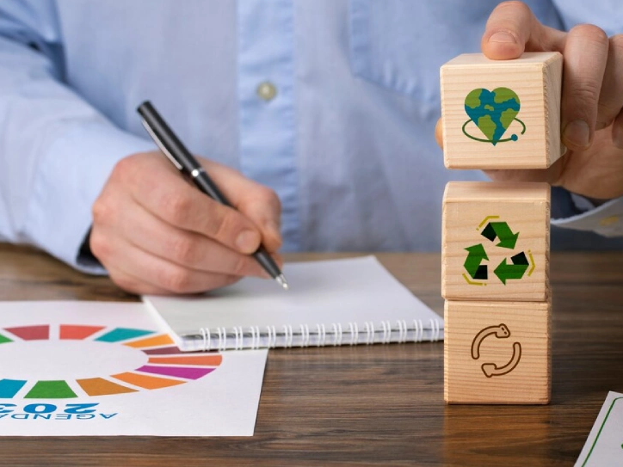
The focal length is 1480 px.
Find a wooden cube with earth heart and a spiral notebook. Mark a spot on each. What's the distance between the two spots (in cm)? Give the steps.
Wooden cube with earth heart: at (502, 111), depth ≈ 58.2 cm
Spiral notebook: at (302, 309), depth ≈ 71.8 cm
Difference in the image plane ≈ 13.3 cm
Depth difference = 71.8 − 58.2 = 13.6 cm
Distance = √(difference in the image plane² + depth difference²) = √(13.3² + 13.6²) = 19.0 cm
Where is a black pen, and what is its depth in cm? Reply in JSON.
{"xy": [195, 173], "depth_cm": 77.4}
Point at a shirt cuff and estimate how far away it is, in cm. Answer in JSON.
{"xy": [75, 187], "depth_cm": 83.1}
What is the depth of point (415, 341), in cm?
68.1
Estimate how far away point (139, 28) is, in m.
0.957
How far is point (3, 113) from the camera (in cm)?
89.0
